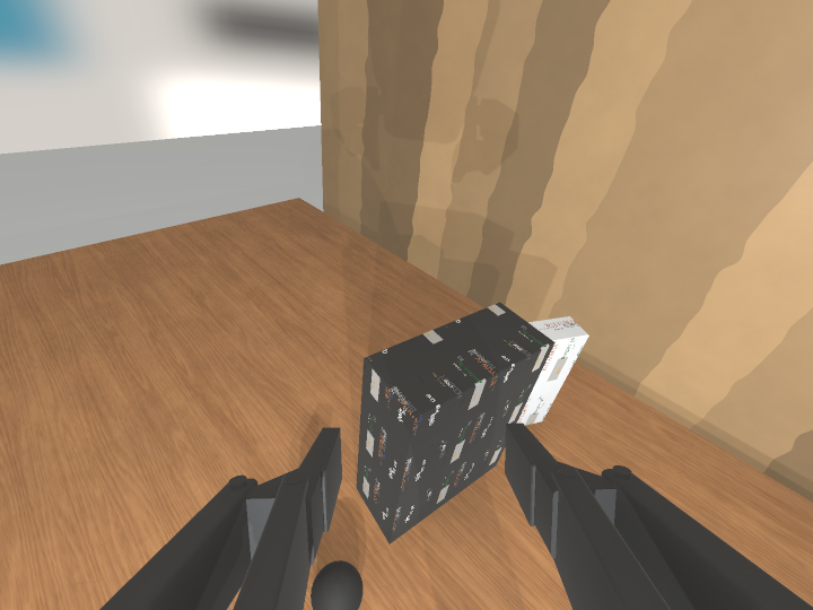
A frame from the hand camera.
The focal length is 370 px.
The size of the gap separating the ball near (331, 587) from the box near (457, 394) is 3.8 centimetres.
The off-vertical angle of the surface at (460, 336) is 90 deg.
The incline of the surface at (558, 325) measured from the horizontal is 0 deg.
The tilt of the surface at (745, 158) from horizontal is 90 deg.
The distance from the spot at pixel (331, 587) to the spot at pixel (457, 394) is 17.6 centimetres.
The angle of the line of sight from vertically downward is 53 deg.
